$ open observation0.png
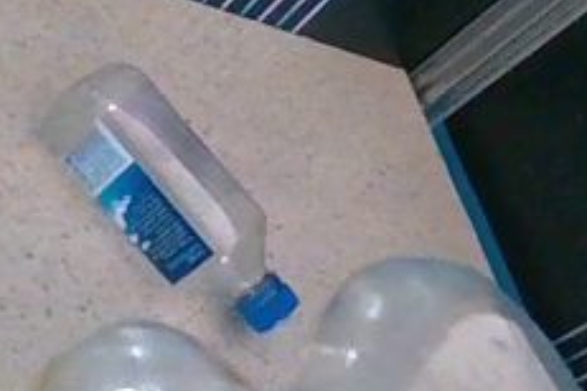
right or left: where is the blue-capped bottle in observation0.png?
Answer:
left
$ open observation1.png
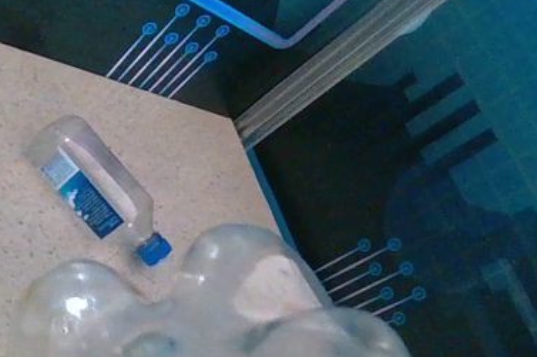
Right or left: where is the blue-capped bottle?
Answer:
left
